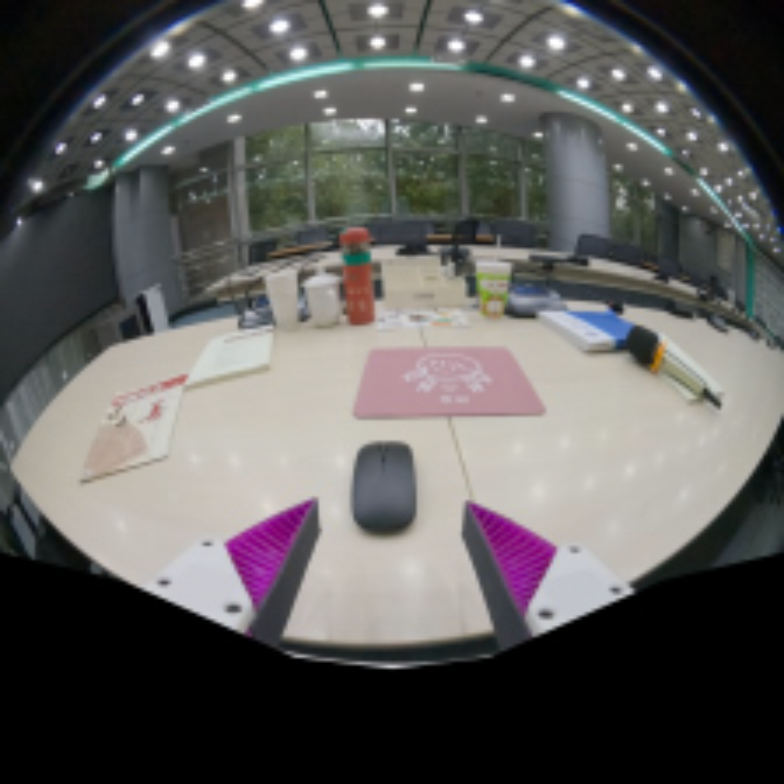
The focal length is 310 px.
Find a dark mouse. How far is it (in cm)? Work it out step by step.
Position in the image: (386, 484)
Opposite edges: (355, 486), (414, 486)
Size in the image = 414 − 355 = 59 px
Real size ≈ 5.3 cm
Depth = focal length × real size / size in the image = 310 × 5.3 / 59 = 27.8 cm
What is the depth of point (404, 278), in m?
0.80
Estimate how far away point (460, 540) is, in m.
0.23
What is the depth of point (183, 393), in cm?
47.5
